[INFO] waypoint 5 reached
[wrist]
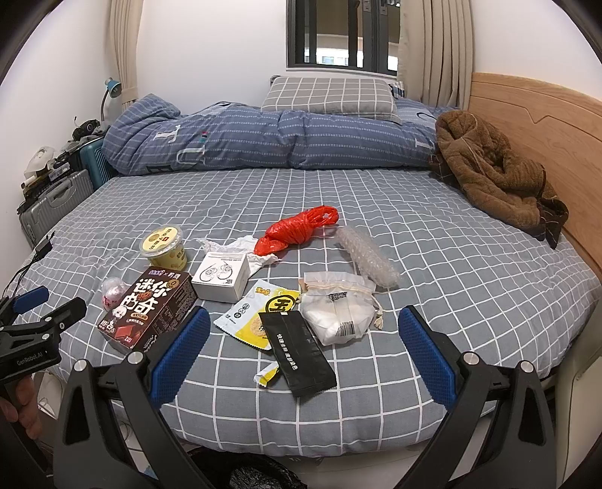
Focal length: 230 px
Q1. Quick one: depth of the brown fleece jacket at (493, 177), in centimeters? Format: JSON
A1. {"value_cm": 57.7}

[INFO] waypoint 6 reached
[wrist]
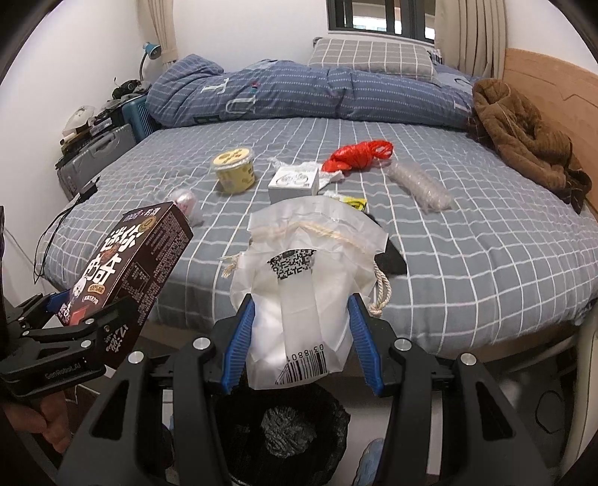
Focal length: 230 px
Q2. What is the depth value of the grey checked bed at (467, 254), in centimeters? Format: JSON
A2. {"value_cm": 27.9}

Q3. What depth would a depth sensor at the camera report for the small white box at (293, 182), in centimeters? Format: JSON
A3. {"value_cm": 35.8}

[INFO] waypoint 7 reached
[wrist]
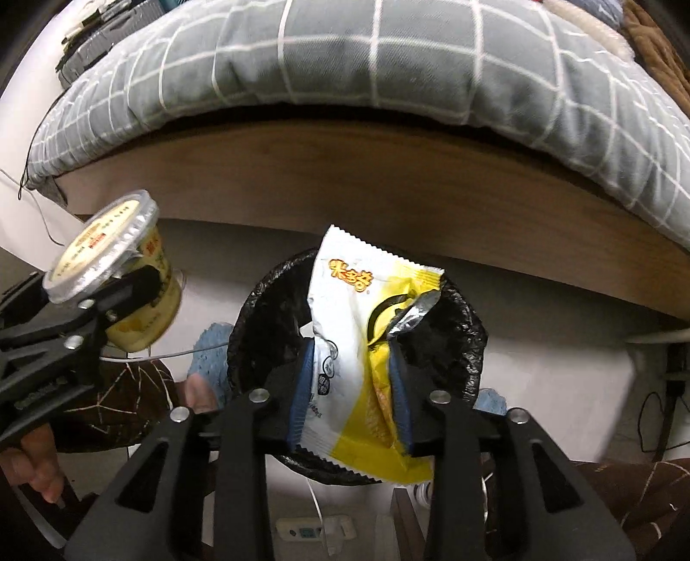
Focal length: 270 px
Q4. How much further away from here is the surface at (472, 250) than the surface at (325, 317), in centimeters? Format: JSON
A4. {"value_cm": 16.4}

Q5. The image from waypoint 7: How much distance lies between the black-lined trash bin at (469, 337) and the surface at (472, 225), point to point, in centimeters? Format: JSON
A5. {"value_cm": 11.9}

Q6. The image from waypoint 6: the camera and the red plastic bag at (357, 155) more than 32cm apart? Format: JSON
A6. {"value": true}

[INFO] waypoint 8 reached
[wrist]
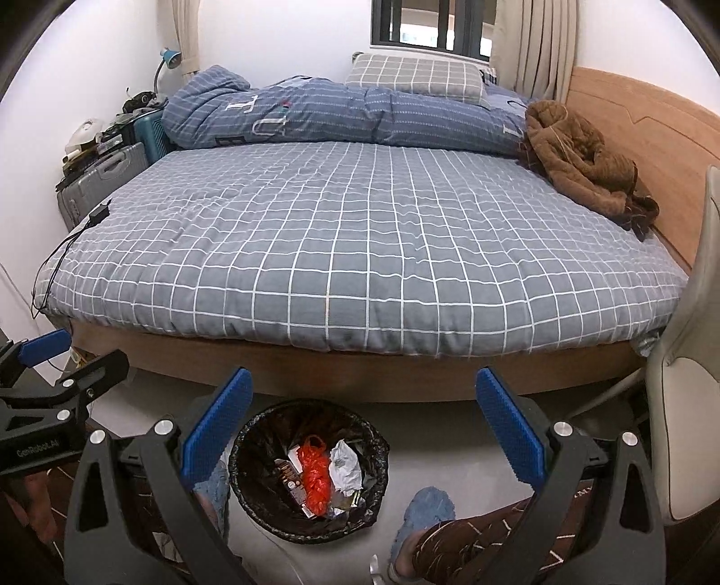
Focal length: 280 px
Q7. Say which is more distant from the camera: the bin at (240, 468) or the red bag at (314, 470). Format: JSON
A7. {"value": "red bag"}

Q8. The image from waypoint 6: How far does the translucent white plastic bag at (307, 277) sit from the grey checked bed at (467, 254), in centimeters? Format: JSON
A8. {"value_cm": 28.9}

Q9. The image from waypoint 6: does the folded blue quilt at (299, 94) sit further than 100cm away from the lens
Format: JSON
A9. {"value": false}

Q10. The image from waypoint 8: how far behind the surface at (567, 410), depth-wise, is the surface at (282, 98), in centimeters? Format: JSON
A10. {"value_cm": 17.4}

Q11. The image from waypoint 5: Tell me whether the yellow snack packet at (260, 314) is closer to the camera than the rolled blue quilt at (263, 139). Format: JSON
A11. {"value": true}

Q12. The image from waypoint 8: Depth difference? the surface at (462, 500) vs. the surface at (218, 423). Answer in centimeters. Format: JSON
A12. {"value_cm": 46.5}

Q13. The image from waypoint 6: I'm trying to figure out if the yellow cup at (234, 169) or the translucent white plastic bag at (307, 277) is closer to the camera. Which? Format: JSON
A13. {"value": "translucent white plastic bag"}

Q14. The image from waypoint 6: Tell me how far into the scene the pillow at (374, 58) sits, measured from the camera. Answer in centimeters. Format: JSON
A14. {"value_cm": 77.9}

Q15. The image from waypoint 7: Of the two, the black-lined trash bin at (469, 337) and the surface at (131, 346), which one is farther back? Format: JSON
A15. {"value": "black-lined trash bin at (469, 337)"}

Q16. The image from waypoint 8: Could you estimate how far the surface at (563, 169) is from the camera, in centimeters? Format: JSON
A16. {"value_cm": 68.5}

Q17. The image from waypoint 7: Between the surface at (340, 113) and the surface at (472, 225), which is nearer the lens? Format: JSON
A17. {"value": "surface at (340, 113)"}

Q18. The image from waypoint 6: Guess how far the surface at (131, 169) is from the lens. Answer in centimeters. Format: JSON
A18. {"value_cm": 60.8}

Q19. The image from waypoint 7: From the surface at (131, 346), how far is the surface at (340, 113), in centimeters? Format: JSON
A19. {"value_cm": 19.6}

